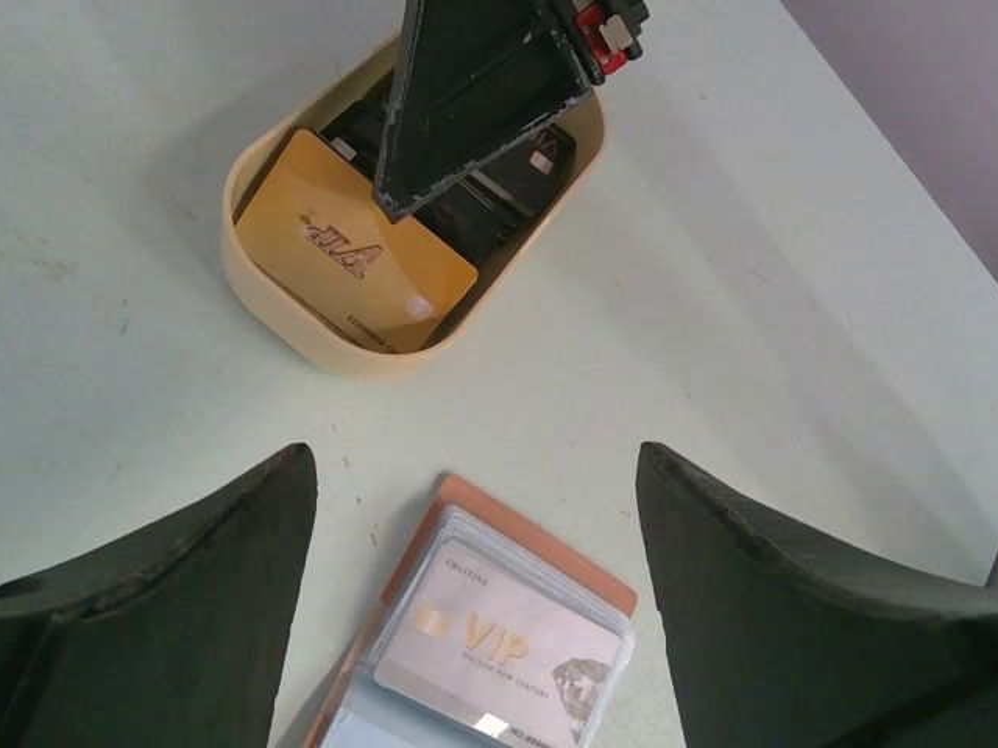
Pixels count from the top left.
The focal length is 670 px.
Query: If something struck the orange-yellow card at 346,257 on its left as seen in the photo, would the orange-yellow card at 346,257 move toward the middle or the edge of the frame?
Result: the middle
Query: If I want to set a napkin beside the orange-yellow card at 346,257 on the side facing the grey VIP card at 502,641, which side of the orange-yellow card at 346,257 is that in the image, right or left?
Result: right
